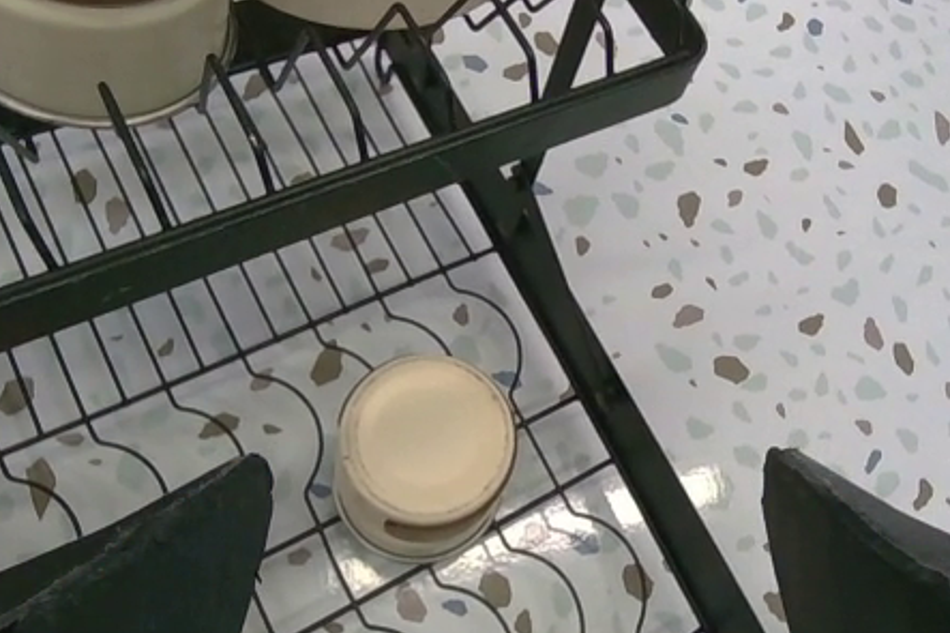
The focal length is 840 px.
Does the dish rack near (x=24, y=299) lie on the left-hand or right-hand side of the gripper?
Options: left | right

left

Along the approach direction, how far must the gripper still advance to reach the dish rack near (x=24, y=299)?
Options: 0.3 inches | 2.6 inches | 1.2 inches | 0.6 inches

1.2 inches

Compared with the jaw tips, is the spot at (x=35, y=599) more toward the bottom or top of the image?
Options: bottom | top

bottom

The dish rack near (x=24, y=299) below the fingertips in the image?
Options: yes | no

no

